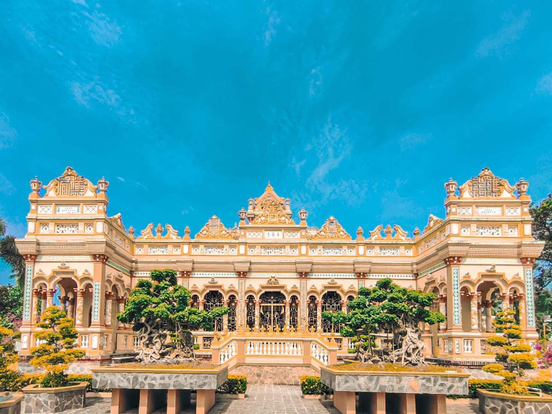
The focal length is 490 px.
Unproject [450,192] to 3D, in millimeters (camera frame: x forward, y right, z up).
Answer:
(19344, 6865, 552)

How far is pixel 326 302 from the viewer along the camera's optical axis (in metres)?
22.7

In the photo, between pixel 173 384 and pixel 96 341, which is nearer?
pixel 173 384

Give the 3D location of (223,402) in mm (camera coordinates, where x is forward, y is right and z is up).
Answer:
(14023, -1508, -5592)

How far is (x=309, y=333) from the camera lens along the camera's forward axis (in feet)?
58.4

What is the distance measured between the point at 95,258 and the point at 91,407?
6670 millimetres

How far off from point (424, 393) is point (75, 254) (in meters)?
13.8

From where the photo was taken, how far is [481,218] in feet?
62.3

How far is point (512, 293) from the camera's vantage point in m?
18.8

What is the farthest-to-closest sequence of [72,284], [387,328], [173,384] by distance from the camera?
[72,284] > [387,328] > [173,384]

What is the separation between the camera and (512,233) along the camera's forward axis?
1906cm

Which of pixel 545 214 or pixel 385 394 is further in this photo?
pixel 545 214

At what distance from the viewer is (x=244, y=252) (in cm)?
2281

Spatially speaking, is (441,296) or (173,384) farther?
(441,296)

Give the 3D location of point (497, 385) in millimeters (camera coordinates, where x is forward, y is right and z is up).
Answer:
(14969, 6758, -5444)

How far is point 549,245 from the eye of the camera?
90.6ft

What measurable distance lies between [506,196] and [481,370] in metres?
6.82

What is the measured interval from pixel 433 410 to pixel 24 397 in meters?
10.4

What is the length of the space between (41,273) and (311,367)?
11011 mm

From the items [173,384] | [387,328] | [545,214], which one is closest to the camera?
[173,384]

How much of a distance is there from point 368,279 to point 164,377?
12.8m

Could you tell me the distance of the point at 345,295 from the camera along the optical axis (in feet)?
73.7

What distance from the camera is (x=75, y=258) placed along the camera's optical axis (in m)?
19.2
